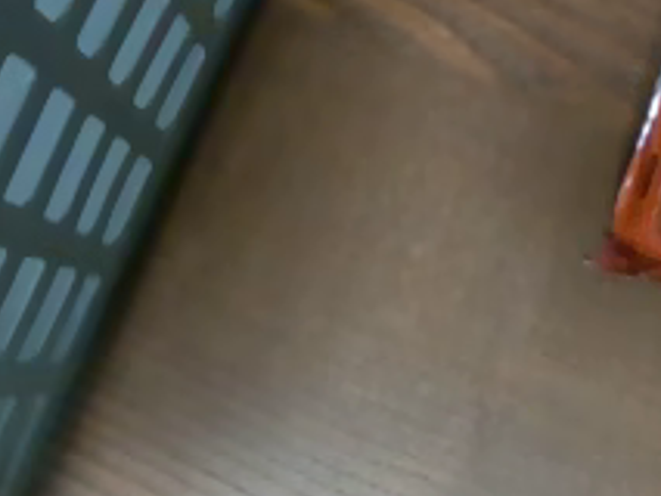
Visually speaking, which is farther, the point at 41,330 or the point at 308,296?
the point at 308,296

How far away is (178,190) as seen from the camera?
357 millimetres

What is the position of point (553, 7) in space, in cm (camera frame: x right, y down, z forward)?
(7.7, -8.3, 34.5)

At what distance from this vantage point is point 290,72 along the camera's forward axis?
357 millimetres

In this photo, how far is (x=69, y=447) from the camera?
0.349m

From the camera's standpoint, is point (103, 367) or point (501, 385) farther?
point (103, 367)

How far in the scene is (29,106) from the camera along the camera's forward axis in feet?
0.742

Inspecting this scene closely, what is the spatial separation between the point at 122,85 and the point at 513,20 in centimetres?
14.3

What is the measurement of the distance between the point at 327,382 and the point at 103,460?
0.077 meters

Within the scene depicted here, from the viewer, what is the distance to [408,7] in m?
0.354

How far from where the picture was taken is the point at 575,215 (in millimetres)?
332

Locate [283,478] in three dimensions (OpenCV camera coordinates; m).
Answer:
(-0.014, 0.076, 0.335)

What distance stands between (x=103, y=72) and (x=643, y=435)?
194mm

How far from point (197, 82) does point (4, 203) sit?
100 millimetres

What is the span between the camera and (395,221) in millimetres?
342

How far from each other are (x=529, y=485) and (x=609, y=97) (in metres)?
0.134

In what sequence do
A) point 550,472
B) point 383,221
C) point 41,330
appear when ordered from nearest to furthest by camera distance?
point 41,330 → point 550,472 → point 383,221

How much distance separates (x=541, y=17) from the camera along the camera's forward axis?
1.133 ft

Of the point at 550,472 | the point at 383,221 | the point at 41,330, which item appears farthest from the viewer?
the point at 383,221

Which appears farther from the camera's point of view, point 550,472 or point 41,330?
point 550,472

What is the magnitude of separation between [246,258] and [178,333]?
0.109 ft

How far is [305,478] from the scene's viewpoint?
1.096ft

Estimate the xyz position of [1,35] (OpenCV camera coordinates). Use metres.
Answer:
(-0.059, -0.039, 0.205)
